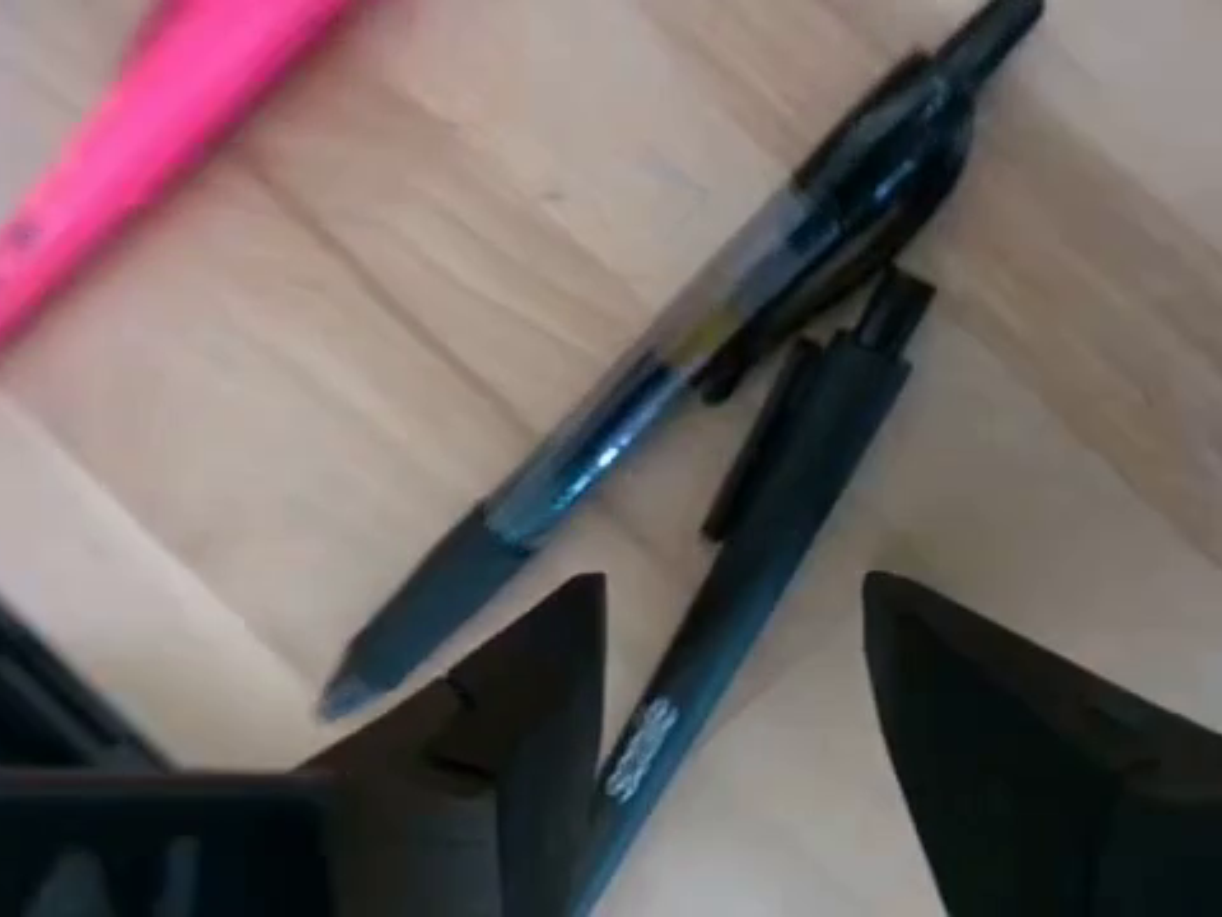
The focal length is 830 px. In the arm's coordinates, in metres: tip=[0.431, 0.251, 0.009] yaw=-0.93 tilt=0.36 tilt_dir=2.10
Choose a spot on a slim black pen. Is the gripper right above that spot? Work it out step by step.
Slim black pen: at (734, 599)
Where the gripper would land: (735, 602)
Error right in the image ≈ 0.001 m
Error up in the image ≈ 0.002 m
Image right, in the arm's axes = (cos(yaw), sin(yaw)) = (cos(-0.93), sin(-0.93)) = (0.598, -0.802)
Image up, in the arm's axes = (-sin(yaw), cos(yaw)) = (0.802, 0.598)
Move = error right × image right + error up × image up = 0.001 × (0.598, -0.802) + 0.002 × (0.802, 0.598) = (0.002, 0.000) m
Goal = tip + move = (0.431, 0.251) + (0.002, 0.000) = (0.433, 0.251) m
Distance to move = √(0.002² + 0.000²) = 0.002 m
Lined up (within 0.02 m)? 0.002 < 0.02, so yes
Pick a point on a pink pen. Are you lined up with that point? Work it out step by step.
Pink pen: at (118, 126)
Where the gripper would land: (735, 602)
Error right in the image ≈ -0.089 m
Error up in the image ≈ 0.060 m
Image right, in the arm's axes = (cos(yaw), sin(yaw)) = (cos(-0.93), sin(-0.93)) = (0.598, -0.802)
Image up, in the arm's axes = (-sin(yaw), cos(yaw)) = (0.802, 0.598)
Move = error right × image right + error up × image up = -0.089 × (0.598, -0.802) + 0.060 × (0.802, 0.598) = (-0.005, 0.107) m
Goal = tip + move = (0.431, 0.251) + (-0.005, 0.107) = (0.426, 0.358) m
Distance to move = √((-0.005)² + 0.107²) = 0.107 m
Lined up (within 0.02 m)? 0.107 ≥ 0.02, so no
